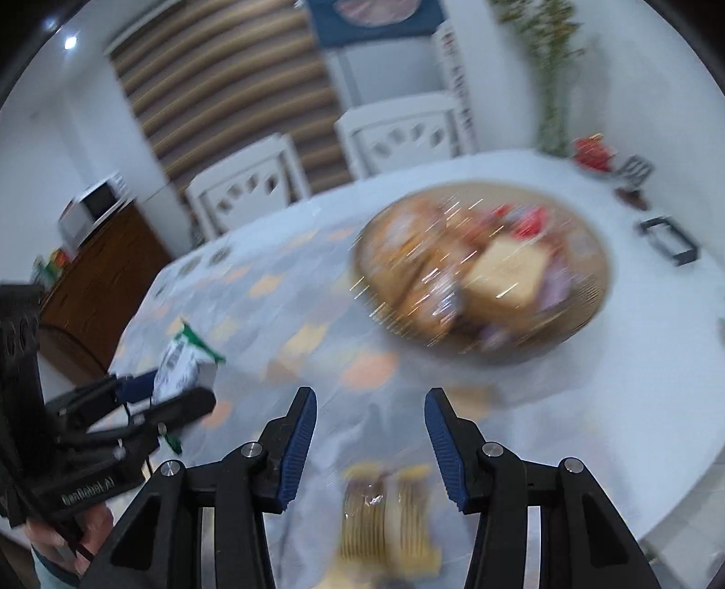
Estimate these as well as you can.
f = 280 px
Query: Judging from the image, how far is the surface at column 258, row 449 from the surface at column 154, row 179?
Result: 220.6 cm
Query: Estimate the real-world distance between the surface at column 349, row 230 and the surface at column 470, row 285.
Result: 30.2 cm
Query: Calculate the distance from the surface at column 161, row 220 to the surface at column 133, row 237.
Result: 35.4 cm
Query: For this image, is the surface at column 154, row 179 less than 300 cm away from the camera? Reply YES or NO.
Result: YES
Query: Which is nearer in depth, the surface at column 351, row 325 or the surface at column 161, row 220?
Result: the surface at column 351, row 325
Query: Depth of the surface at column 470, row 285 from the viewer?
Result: 19.7 cm
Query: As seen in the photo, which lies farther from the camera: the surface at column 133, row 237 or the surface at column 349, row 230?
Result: the surface at column 133, row 237
